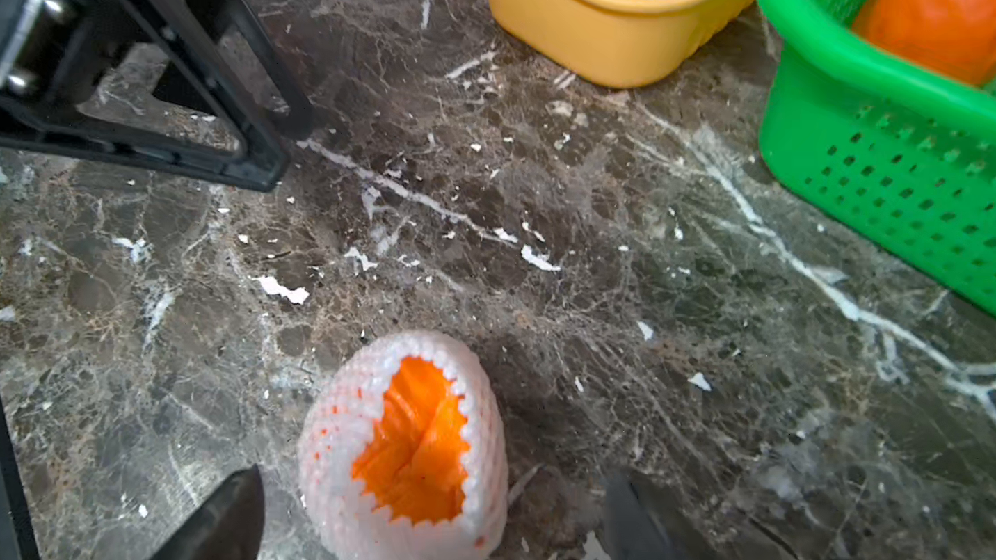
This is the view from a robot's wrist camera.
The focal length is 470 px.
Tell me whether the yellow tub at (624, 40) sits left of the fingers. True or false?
False.
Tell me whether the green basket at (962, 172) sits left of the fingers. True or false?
False.
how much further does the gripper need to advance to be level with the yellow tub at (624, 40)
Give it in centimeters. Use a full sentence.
For the fingertips to be even with the yellow tub at (624, 40), the arm must advance 20.8 centimeters.
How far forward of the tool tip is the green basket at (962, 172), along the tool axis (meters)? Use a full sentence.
Depth-wise, along the approach, the green basket at (962, 172) lies in front of the fingers by 0.094 meters.
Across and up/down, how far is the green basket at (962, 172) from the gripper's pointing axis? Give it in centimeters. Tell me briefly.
Shift 18.6 centimeters right and 3.0 centimeters up.
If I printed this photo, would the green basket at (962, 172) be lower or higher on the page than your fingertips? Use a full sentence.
In the photo, the green basket at (962, 172) appears higher than the fingertips.
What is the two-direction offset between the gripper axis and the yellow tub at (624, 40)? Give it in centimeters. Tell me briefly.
You'd move 10.4 centimeters right and 5.8 centimeters up.
